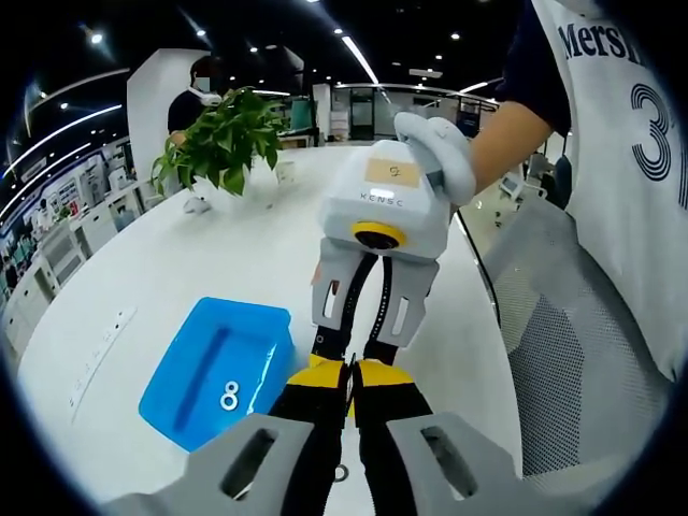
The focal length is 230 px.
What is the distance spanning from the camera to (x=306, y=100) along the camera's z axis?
142.9cm

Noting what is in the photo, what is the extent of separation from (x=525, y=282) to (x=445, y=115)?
6.552 metres

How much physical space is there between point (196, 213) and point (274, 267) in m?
0.462

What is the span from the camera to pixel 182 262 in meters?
0.383

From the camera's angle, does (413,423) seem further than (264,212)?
No

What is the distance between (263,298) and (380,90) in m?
6.690

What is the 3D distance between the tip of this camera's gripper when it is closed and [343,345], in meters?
0.038

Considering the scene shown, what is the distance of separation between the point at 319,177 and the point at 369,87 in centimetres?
610.7

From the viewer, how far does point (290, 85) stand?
4.664 ft

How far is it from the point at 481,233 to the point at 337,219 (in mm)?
2283

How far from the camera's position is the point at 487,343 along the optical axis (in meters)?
0.228

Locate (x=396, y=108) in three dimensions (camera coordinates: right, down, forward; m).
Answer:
(1.327, -4.179, 5.177)

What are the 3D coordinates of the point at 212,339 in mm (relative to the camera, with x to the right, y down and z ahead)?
(-170, 100, 235)

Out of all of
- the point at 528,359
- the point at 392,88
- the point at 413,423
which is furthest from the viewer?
the point at 392,88

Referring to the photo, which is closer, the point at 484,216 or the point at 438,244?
the point at 438,244

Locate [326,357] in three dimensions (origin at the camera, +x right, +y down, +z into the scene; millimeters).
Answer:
(-16, 70, 150)

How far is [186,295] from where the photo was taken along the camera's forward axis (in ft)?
1.005

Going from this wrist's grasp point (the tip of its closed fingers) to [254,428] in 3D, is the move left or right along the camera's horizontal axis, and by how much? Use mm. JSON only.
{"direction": "left", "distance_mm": 31}

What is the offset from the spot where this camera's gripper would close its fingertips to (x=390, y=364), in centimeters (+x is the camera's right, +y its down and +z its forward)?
(2.6, 1.5, 2.8)

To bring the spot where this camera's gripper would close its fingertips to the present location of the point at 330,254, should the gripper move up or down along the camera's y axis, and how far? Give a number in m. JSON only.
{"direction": "up", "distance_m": 0.062}

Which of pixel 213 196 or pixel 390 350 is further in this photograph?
pixel 213 196

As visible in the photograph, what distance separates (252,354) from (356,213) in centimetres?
21.5

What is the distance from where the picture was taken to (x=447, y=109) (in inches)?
188.35

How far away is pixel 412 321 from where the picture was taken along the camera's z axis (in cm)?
14.4

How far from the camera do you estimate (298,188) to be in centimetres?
70.3

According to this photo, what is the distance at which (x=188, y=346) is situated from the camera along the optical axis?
7.63 inches

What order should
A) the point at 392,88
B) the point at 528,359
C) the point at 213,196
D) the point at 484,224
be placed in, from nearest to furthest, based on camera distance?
the point at 528,359, the point at 213,196, the point at 484,224, the point at 392,88
